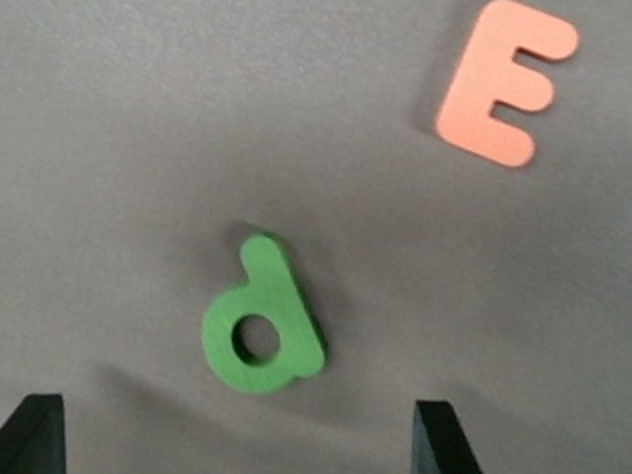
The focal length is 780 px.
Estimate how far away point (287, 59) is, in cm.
16.8
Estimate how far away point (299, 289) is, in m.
0.170
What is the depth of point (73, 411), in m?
0.180
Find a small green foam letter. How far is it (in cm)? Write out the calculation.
Location: (269, 295)
Edge pixels: (203, 341), (300, 298)
Size in the image = √((300 - 203)² + (341 - 298)²) = 106 px
True size ≈ 2.3 cm
Distance from the camera = focal length × true size / size in the image = 780 × 2.3 / 106 = 16.9 cm
